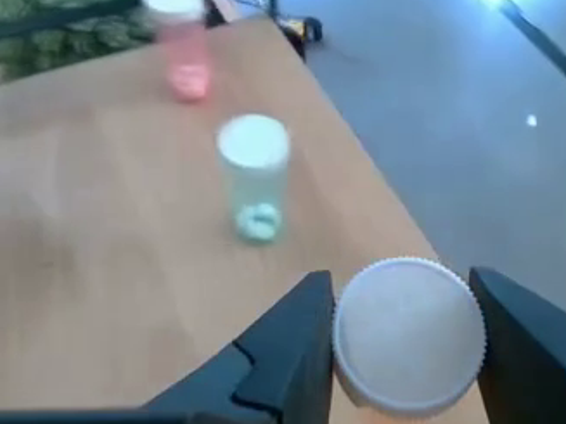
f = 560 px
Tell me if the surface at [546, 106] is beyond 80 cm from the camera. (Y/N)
Y
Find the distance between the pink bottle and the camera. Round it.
28 cm
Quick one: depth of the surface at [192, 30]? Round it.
27 cm
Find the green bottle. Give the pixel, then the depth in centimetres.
[255, 177], 22 cm
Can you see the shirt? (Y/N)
N
